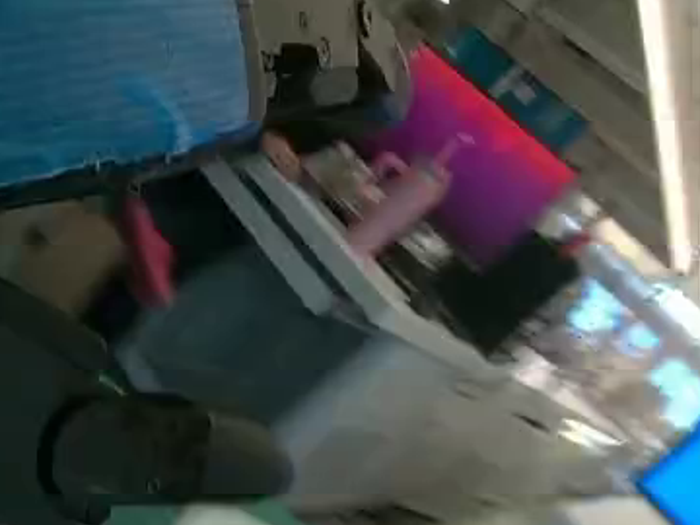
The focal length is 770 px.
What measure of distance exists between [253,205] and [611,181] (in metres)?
3.87

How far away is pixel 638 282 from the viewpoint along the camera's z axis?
484.6 cm

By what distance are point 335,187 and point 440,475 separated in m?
1.25

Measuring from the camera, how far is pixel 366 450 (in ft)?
7.01

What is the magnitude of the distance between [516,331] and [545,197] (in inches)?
13.38

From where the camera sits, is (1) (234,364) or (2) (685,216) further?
(2) (685,216)

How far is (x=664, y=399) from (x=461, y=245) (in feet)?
10.47

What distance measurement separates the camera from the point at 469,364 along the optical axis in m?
2.01

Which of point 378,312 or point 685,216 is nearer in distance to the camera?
point 378,312

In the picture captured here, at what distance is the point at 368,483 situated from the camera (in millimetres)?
2373

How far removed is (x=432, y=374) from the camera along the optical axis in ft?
6.46

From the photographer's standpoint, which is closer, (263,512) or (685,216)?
(263,512)

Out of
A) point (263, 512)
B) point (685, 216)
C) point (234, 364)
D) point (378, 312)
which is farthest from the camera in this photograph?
point (685, 216)

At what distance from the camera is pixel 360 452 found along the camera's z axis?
2.13m

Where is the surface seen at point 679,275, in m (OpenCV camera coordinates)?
(2.002, 0.086, 4.892)

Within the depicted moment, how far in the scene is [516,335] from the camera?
6.498 ft

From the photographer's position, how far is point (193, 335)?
2064mm

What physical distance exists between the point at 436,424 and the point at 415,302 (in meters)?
0.58

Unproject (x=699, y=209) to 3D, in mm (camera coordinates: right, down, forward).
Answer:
(2140, -321, 4974)

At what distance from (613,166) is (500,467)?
2708 millimetres

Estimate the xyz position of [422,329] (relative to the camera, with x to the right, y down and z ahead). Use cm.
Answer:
(15.8, 15.0, 170.9)

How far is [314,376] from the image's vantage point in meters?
1.86

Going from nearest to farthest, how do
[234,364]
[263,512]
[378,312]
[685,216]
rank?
[263,512]
[378,312]
[234,364]
[685,216]
